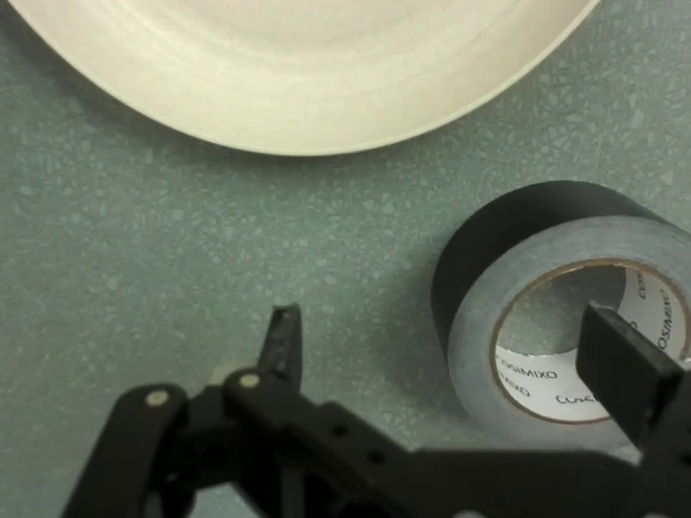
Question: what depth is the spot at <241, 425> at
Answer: roughly 11 centimeters

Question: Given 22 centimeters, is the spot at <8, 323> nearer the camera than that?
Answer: no

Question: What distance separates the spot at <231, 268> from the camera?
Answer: roughly 27 centimeters

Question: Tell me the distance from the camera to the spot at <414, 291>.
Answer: roughly 27 centimeters

